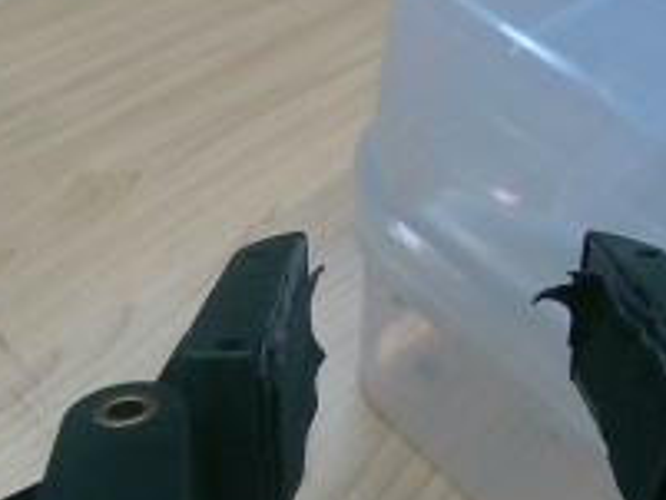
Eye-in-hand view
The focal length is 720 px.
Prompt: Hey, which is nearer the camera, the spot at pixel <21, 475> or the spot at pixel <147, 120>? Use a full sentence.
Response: Measured from the camera, the closer of the spot at pixel <21, 475> and the spot at pixel <147, 120> is the spot at pixel <21, 475>.

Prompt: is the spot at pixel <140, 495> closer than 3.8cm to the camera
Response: No

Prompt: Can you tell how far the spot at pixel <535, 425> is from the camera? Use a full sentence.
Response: The distance from the camera to the spot at pixel <535, 425> is 20.1cm.

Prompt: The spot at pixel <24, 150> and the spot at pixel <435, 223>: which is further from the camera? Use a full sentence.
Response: Given the spot at pixel <24, 150> and the spot at pixel <435, 223>, the farther one from the lens is the spot at pixel <24, 150>.

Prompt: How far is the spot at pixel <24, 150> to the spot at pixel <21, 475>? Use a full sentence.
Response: The estimated distance from the spot at pixel <21, 475> to the spot at pixel <24, 150> is 16.7cm.

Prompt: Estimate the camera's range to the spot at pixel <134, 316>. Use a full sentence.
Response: The spot at pixel <134, 316> has a depth from the camera of 30.7cm.

